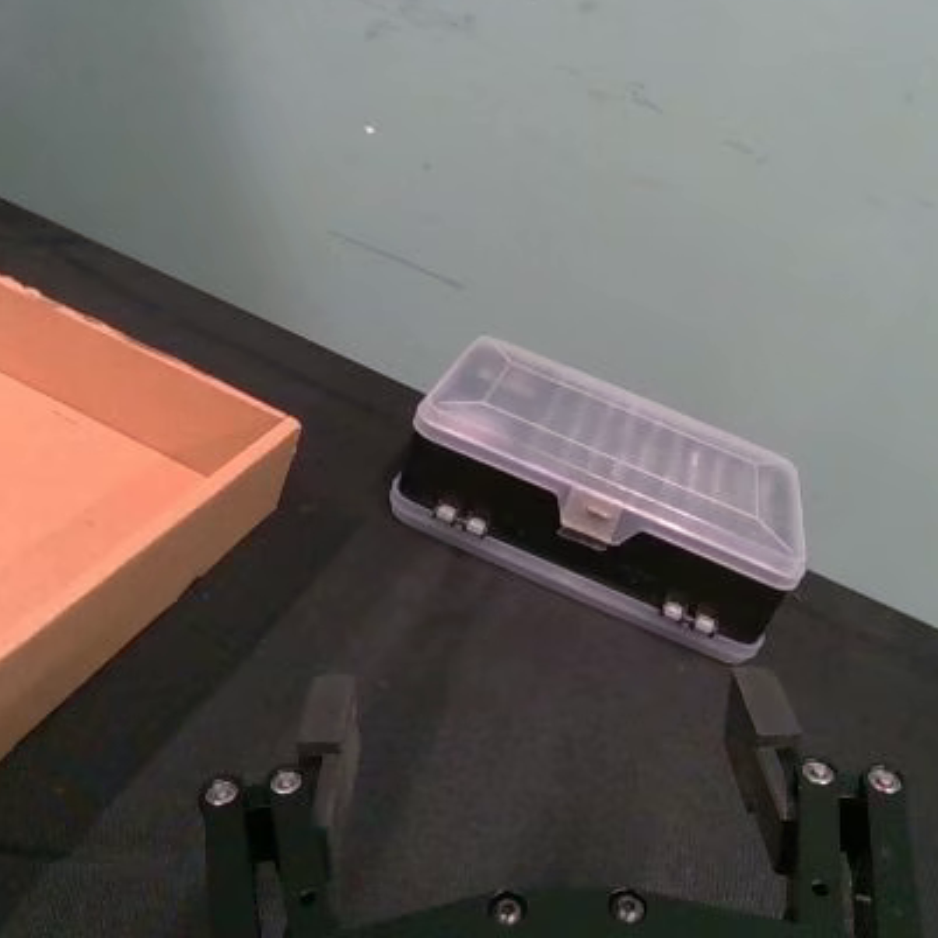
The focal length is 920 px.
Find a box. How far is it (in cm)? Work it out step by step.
Location: (586, 488)
Endpoints: (416, 417), (799, 578)
Size in pixels = sqrt((799 - 416)^2 + (578 - 417)^2) = 415 px
Real size: about 15.0 cm
Depth = focal length * real size / size in pixels = 920 * 15.0 / 415 = 33.3 cm
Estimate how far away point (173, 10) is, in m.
0.722
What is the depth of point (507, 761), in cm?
27.5
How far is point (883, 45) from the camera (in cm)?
56.5
